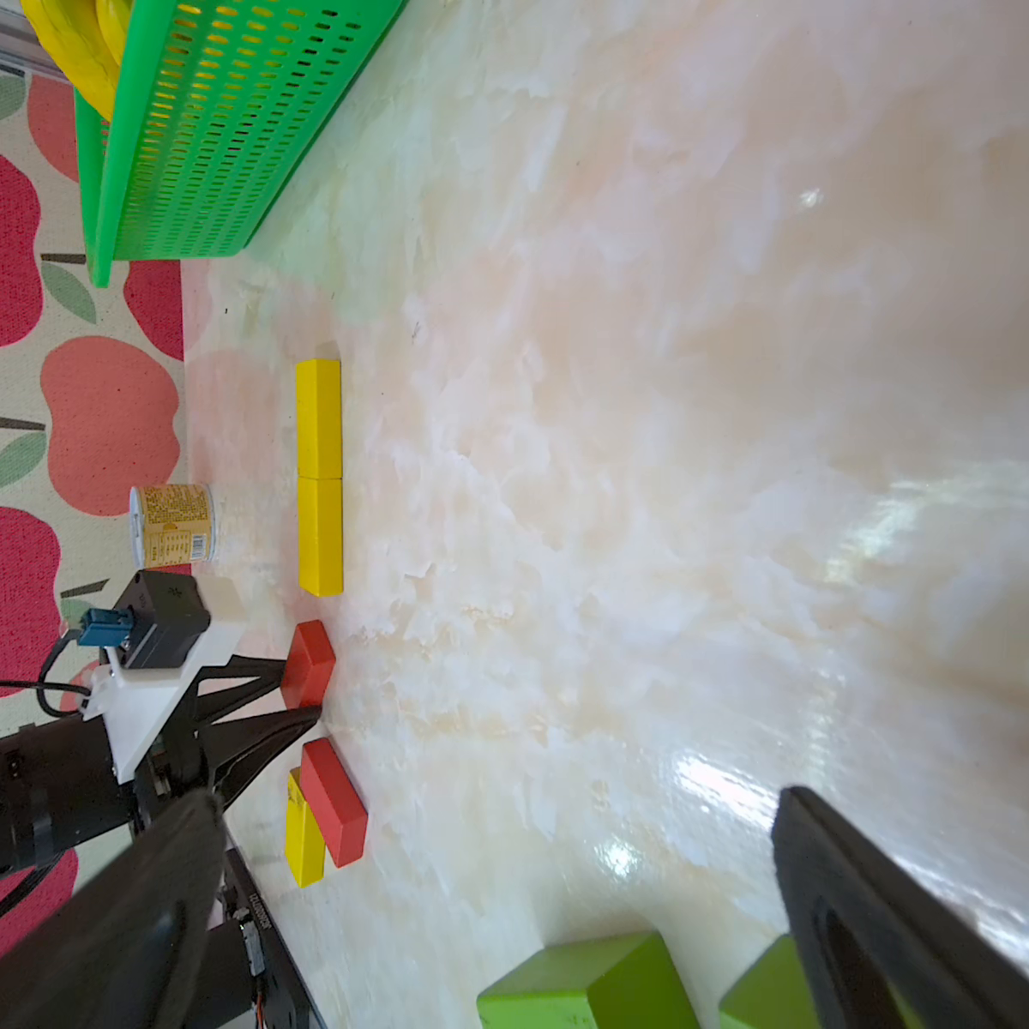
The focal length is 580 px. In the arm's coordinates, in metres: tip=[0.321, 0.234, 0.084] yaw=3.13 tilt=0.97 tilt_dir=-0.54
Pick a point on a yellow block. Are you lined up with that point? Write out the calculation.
Yellow block: at (318, 376)
Spot straight below the gripper: (729, 718)
Error right in the image ≈ -0.227 m
Error up in the image ≈ 0.106 m
Image right, in the arm's axes = (cos(yaw), sin(yaw)) = (cos(3.13), sin(3.13)) = (-1.000, 0.012)
Image up, in the arm's axes = (-sin(yaw), cos(yaw)) = (-0.012, -1.000)
Move = error right * image right + error up * image up = -0.227 * (-1.000, 0.012) + 0.106 * (-0.012, -1.000) = (0.226, -0.109) m
Target = tip + move = (0.321, 0.234) + (0.226, -0.109) = (0.547, 0.125) m
Length of the move = sqrt(0.226^2 + (-0.109)^2) = 0.251 m
Lined up (within 0.02 m)? 0.251 >= 0.02, so no
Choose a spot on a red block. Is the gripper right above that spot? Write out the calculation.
Red block: at (335, 802)
Spot straight below the gripper: (729, 718)
Error right in the image ≈ -0.221 m
Error up in the image ≈ -0.110 m
Image right, in the arm's axes = (cos(yaw), sin(yaw)) = (cos(3.13), sin(3.13)) = (-1.000, 0.012)
Image up, in the arm's axes = (-sin(yaw), cos(yaw)) = (-0.012, -1.000)
Move = error right * image right + error up * image up = -0.221 * (-1.000, 0.012) + (-0.110) * (-0.012, -1.000) = (0.222, 0.107) m
Target = tip + move = (0.321, 0.234) + (0.222, 0.107) = (0.543, 0.341) m
Length of the move = sqrt(0.222^2 + 0.107^2) = 0.246 m
Lined up (within 0.02 m)? 0.246 >= 0.02, so no
